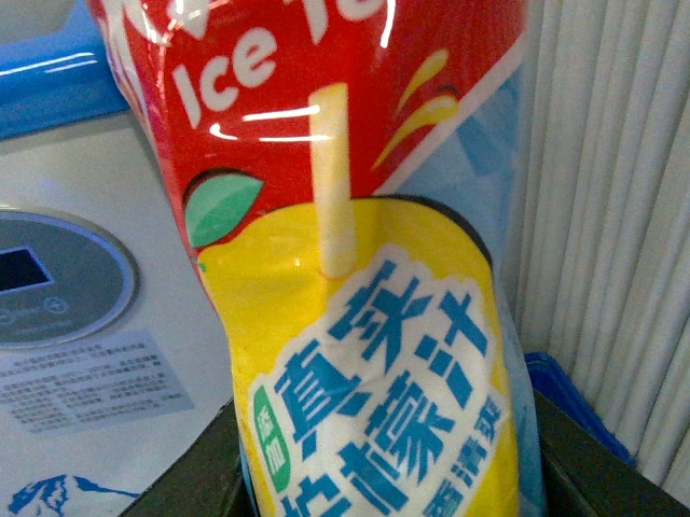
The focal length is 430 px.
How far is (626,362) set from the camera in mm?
480

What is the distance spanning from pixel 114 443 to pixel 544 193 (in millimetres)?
562

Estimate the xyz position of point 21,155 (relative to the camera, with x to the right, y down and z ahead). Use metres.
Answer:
(-0.145, -0.048, 0.190)

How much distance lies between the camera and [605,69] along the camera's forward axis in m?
0.403

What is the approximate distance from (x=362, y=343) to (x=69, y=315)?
0.231 m

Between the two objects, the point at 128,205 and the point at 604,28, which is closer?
the point at 128,205

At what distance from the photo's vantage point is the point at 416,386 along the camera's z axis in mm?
62

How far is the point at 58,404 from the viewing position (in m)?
0.275

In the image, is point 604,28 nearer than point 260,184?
No

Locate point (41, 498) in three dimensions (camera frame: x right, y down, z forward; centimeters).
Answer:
(-23.3, 18.0, 32.7)

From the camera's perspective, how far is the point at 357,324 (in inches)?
2.40

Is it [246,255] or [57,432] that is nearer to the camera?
[246,255]

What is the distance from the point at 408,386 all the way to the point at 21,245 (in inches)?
8.85

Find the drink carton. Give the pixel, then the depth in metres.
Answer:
[356, 311], 0.061 metres

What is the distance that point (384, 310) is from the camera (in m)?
0.062

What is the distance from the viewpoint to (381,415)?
0.061m

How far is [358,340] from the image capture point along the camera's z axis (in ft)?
0.200

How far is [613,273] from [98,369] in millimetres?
497
